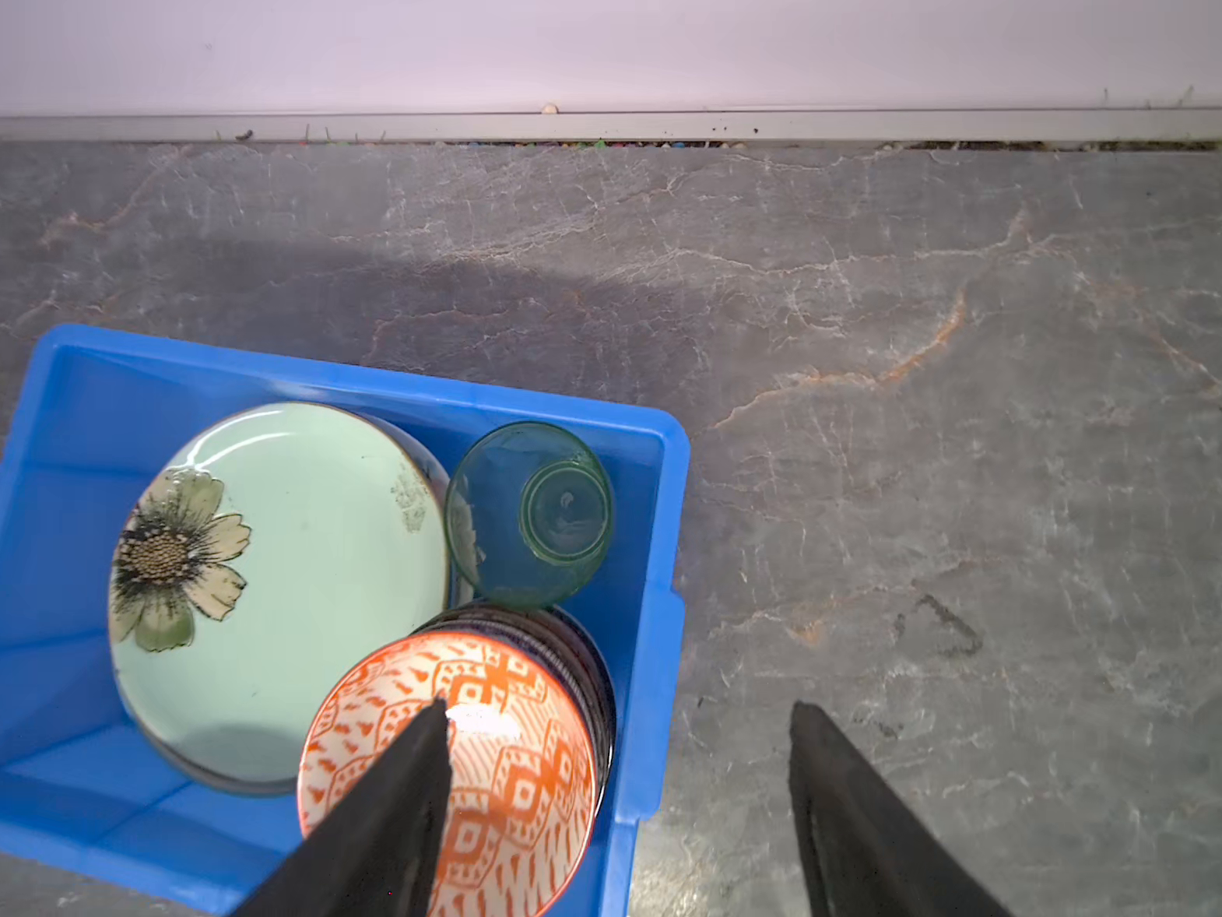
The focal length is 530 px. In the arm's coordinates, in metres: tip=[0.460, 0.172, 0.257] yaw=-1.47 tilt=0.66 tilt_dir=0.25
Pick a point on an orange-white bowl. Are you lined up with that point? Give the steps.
Orange-white bowl: at (510, 763)
Spot straight below the gripper: (650, 620)
Offset right in the image ≈ -0.055 m
Offset up in the image ≈ -0.049 m
Image right, in the arm's axes = (cos(yaw), sin(yaw)) = (cos(-1.47), sin(-1.47)) = (0.101, -0.995)
Image up, in the arm's axes = (-sin(yaw), cos(yaw)) = (0.995, 0.101)
Move = offset right · image right + offset up · image up = -0.055 · (0.101, -0.995) + (-0.049) · (0.995, 0.101) = (-0.054, 0.050) m
New position = tip + move = (0.460, 0.172) + (-0.054, 0.050) = (0.406, 0.222) m
Length of the move = √((-0.054)² + 0.050²) = 0.074 m
Lined up (within 0.02 m)? 0.074 ≥ 0.02, so no
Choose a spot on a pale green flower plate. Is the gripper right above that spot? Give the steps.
Pale green flower plate: at (300, 569)
Spot straight below the gripper: (650, 620)
Offset right in the image ≈ -0.215 m
Offset up in the image ≈ 0.019 m
Image right, in the arm's axes = (cos(yaw), sin(yaw)) = (cos(-1.47), sin(-1.47)) = (0.101, -0.995)
Image up, in the arm's axes = (-sin(yaw), cos(yaw)) = (0.995, 0.101)
Move = offset right · image right + offset up · image up = -0.215 · (0.101, -0.995) + 0.019 · (0.995, 0.101) = (-0.003, 0.216) m
New position = tip + move = (0.460, 0.172) + (-0.003, 0.216) = (0.457, 0.388) m
Length of the move = √((-0.003)² + 0.216²) = 0.216 m
Lined up (within 0.02 m)? 0.216 ≥ 0.02, so no
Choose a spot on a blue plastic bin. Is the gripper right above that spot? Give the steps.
Blue plastic bin: at (24, 553)
Spot straight below the gripper: (650, 620)
Offset right in the image ≈ -0.342 m
Offset up in the image ≈ 0.030 m
Image right, in the arm's axes = (cos(yaw), sin(yaw)) = (cos(-1.47), sin(-1.47)) = (0.101, -0.995)
Image up, in the arm's axes = (-sin(yaw), cos(yaw)) = (0.995, 0.101)
Move = offset right · image right + offset up · image up = -0.342 · (0.101, -0.995) + 0.030 · (0.995, 0.101) = (-0.005, 0.343) m
New position = tip + move = (0.460, 0.172) + (-0.005, 0.343) = (0.455, 0.515) m
Length of the move = √((-0.005)² + 0.343²) = 0.343 m
Lined up (within 0.02 m)? 0.343 ≥ 0.02, so no
